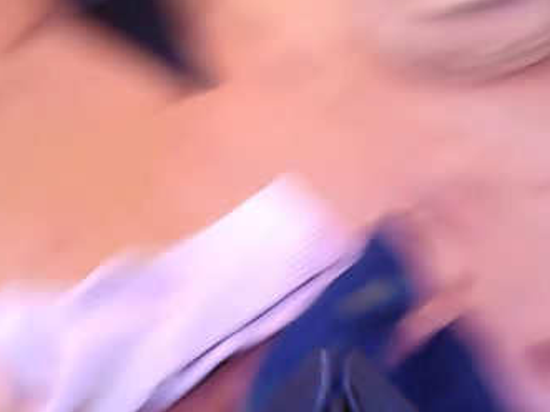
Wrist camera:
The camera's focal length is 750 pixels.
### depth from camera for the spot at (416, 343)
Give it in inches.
I'd say 15.5 inches.

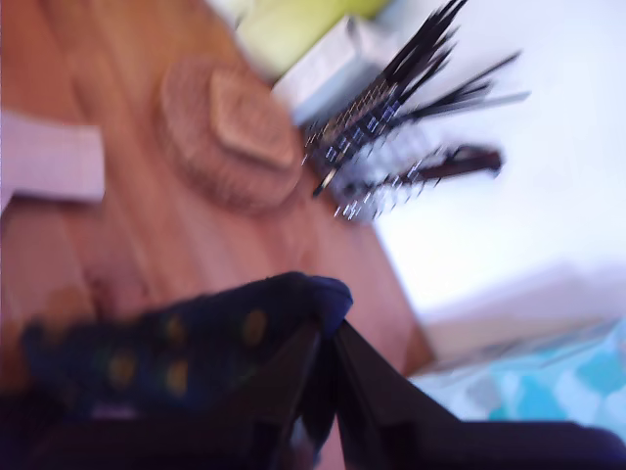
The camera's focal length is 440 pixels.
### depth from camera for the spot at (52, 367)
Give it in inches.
I'd say 10.0 inches.

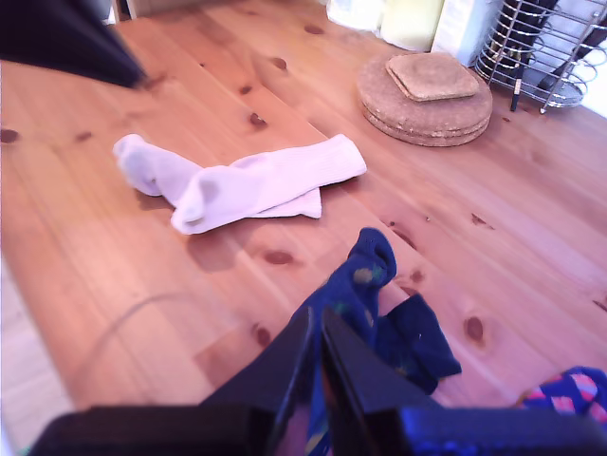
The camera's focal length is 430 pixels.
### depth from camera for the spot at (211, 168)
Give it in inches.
I'd say 15.8 inches.

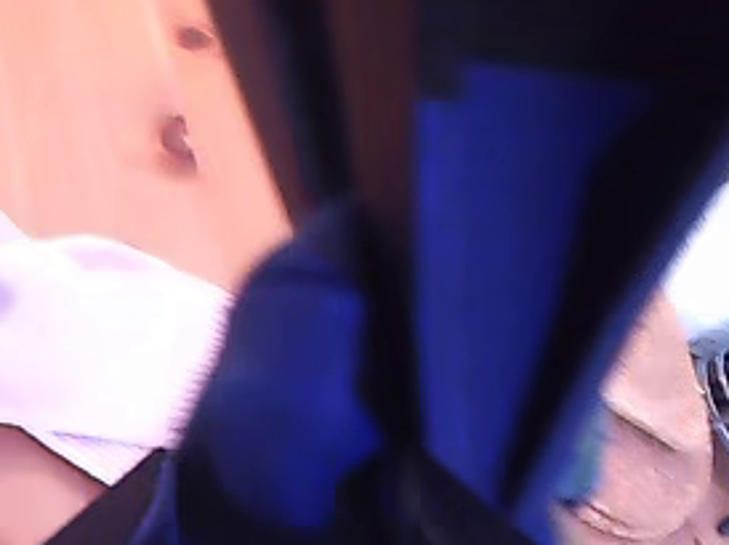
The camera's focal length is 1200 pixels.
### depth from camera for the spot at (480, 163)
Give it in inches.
I'd say 4.9 inches.

